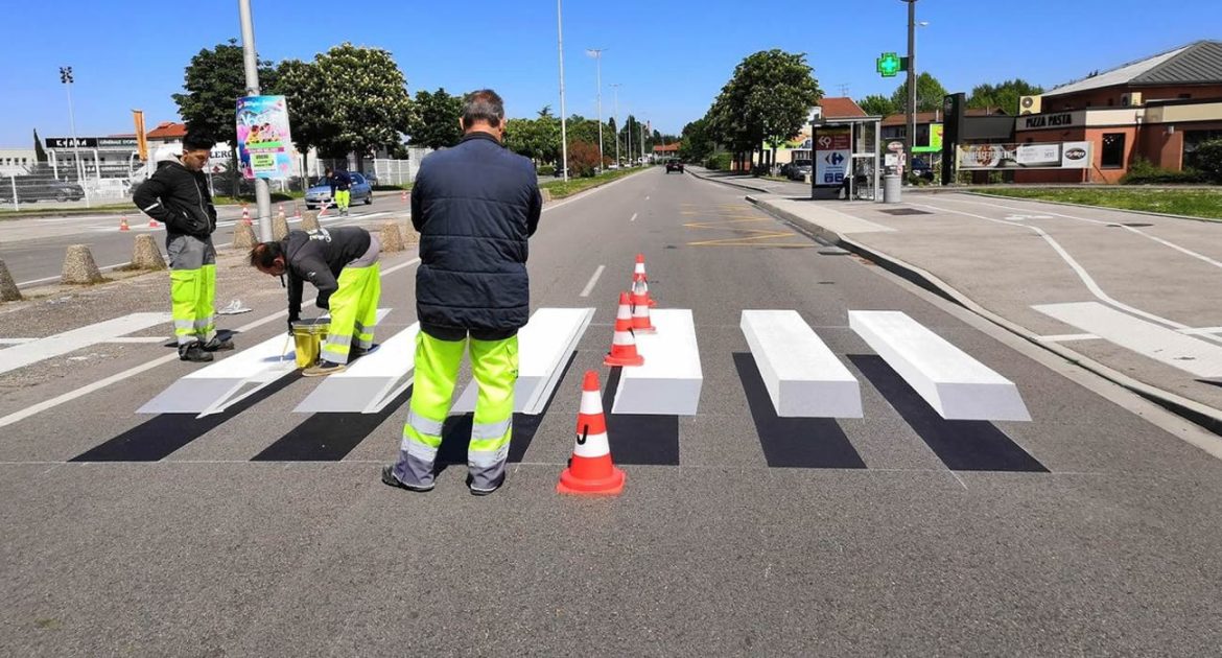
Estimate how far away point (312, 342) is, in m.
6.898
